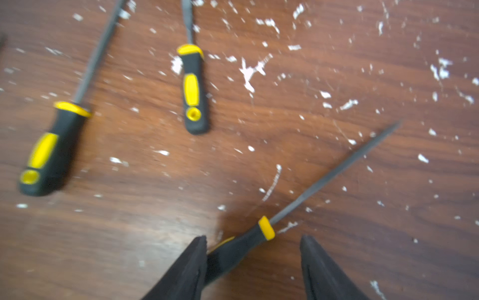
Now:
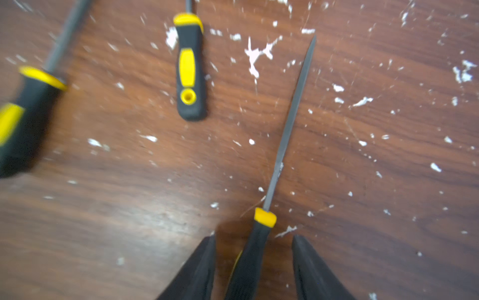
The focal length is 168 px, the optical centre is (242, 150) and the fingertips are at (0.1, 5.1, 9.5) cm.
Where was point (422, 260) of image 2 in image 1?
[419, 246]
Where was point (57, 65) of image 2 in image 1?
[83, 97]
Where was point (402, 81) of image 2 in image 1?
[384, 83]
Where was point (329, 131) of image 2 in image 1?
[320, 133]
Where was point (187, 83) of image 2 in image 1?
[192, 103]
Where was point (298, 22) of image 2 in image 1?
[285, 40]
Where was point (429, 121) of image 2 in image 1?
[413, 116]
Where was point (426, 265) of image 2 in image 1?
[423, 251]
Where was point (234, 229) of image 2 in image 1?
[240, 228]
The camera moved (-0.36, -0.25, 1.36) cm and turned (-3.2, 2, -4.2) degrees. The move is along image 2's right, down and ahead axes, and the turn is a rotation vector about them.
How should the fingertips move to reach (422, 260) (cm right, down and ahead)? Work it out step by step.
Same point in image 1: (419, 246)
Lens distortion: small
Without the rotation = (419, 246) rotated by (3.2, -2, 4.2) degrees = (395, 243)
Disparity in x = 395 - 422 = -27 px
Pixels from centre = 395 - 242 = 153 px
Depth = (focal length * move right - pixels from centre * move ahead) / disparity = (168 * (-0.36) - 153 * 1.36) / (-27) = (-60.48 - 208.08) / (-27) = -268.56 / (-27) = 9.9 cm
Right of the camera ~ 10.6 cm
Down from the camera ~ 6.1 cm
Offset = (right, down, depth) - fingertips = (10.6, 6.1, 9.9) - (0.1, 5.1, 9.5) = (10.5, 1.0, 0.4) cm
Is that point where the fingertips would close? no
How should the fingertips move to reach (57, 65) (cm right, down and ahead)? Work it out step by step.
Same point in image 1: (83, 97)
Lens distortion: small
Without the rotation = (83, 97) rotated by (3.2, -2, 4.2) degrees = (73, 72)
Disparity in x = 73 - 57 = 16 px
Pixels from centre = 73 - 242 = -169 px
Depth = (focal length * move right - pixels from centre * move ahead) / disparity = (168 * (-0.36) - (-169) * 1.36) / 16 = (-60.48 - (-229.84)) / 16 = 169.36 / 16 = 10.6 cm
Right of the camera ~ -11.8 cm
Down from the camera ~ -5.0 cm
Offset = (right, down, depth) - fingertips = (-11.8, -5.0, 10.6) - (0.1, 5.1, 9.5) = (-11.9, -10.1, 1.1) cm
Is that point where the fingertips would close? no
